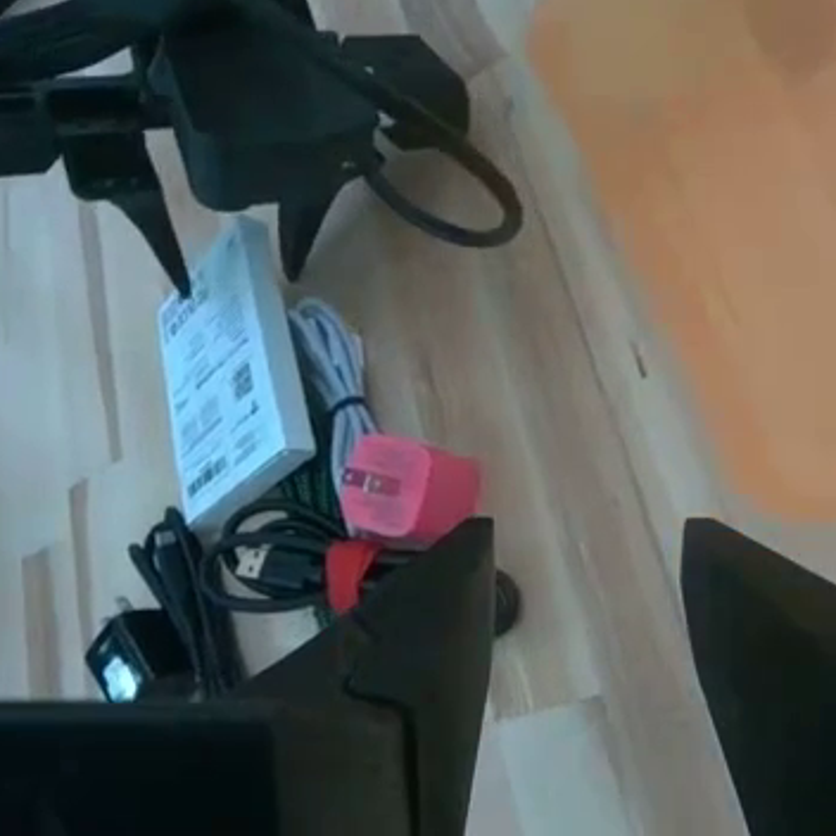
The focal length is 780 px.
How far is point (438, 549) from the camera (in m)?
0.09
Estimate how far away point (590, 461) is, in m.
0.28
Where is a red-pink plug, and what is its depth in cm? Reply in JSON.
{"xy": [412, 483], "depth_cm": 27.0}
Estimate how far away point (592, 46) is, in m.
0.32
